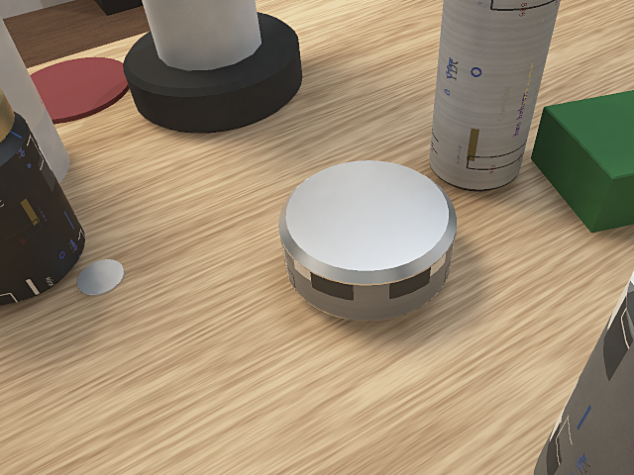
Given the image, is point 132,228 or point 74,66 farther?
point 74,66

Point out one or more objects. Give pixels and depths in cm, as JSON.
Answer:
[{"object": "can", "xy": [368, 239], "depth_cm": 24.6}, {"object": "coaster", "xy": [80, 87], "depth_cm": 43.0}]

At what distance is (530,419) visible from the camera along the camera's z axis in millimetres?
218

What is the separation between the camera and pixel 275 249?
0.295 metres

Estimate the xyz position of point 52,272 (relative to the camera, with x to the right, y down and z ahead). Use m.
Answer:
(-0.134, 0.018, 0.277)

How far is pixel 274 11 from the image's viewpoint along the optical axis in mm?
515

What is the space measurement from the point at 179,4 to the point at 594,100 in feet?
0.828

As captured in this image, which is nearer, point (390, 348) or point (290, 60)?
point (390, 348)

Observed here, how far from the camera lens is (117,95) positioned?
0.417m

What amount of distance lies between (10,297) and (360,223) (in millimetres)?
177

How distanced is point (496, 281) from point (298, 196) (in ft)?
0.348

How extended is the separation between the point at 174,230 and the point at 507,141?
0.189m

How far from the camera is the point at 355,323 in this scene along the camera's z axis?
257mm

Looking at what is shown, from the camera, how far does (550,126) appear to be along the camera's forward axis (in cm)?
30.3

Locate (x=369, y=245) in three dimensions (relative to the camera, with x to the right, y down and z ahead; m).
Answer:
(0.024, 0.004, 0.243)

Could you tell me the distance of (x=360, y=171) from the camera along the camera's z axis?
281 millimetres

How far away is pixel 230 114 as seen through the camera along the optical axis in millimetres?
366

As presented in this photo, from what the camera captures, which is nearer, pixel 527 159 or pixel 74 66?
pixel 527 159
